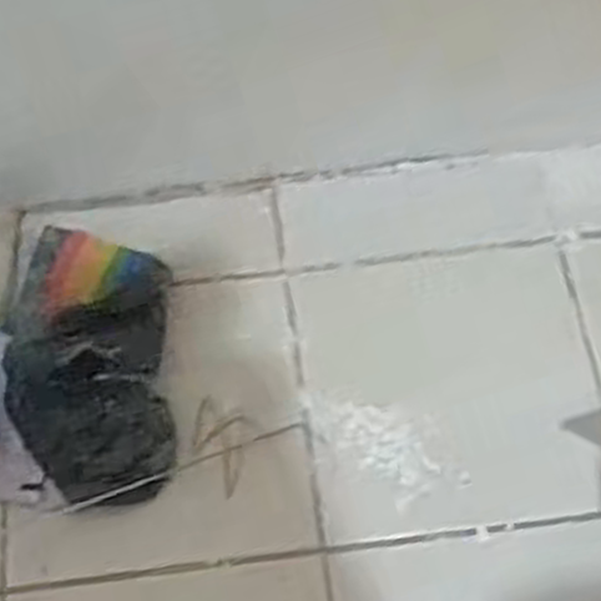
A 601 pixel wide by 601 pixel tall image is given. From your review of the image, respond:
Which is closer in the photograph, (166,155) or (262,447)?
(262,447)

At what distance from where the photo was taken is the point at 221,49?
0.727 metres

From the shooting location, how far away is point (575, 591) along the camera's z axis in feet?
2.039

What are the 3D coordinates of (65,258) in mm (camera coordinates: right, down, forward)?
(-168, -30, 701)

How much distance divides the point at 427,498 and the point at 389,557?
0.150 ft

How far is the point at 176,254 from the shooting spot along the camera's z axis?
0.719 metres

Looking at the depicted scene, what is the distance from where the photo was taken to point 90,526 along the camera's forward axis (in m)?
0.634

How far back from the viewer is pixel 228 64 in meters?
0.731

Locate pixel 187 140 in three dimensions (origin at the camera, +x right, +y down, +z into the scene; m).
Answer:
(-0.085, -0.121, 0.743)

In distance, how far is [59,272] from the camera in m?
0.693

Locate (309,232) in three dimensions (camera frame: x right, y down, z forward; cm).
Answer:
(0.7, -5.1, 73.7)

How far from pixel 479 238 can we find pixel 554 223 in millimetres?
55

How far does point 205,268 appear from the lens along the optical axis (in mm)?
717

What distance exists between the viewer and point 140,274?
70.4 centimetres

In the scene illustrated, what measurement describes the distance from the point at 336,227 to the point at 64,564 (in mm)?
304

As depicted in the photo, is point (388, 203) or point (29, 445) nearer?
point (29, 445)

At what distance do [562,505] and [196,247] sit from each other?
1.016 feet

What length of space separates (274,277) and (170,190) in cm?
10.8

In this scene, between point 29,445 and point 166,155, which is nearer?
point 29,445

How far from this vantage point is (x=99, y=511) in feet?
2.090

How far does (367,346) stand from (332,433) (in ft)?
0.231
